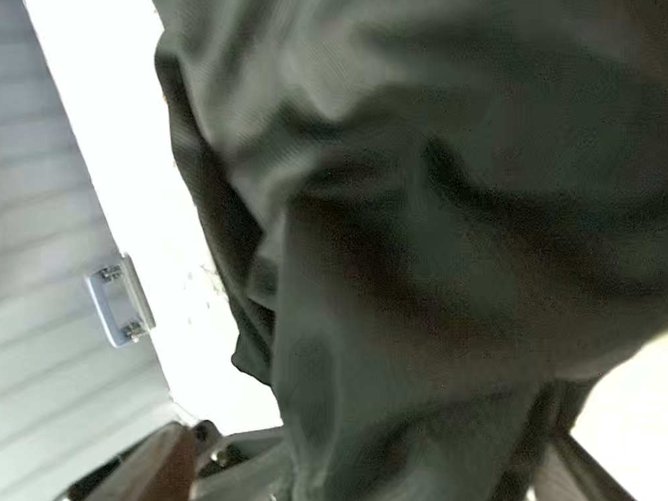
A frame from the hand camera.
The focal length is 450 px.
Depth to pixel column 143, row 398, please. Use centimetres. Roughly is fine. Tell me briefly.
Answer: It's 71 centimeters away.
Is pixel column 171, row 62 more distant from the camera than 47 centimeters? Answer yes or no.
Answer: No
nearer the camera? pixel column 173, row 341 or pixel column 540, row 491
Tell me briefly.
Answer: It looks like pixel column 540, row 491 is nearer.
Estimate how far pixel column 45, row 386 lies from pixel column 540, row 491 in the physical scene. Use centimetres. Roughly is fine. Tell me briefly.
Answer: The distance is about 71 centimeters.
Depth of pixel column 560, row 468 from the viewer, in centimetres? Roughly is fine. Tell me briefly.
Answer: Somewhere near 9 centimeters.
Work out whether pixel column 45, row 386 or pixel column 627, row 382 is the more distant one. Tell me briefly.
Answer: Pixel column 45, row 386 sits farther back.
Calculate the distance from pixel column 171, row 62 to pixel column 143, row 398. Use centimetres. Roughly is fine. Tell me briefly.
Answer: 62 centimeters
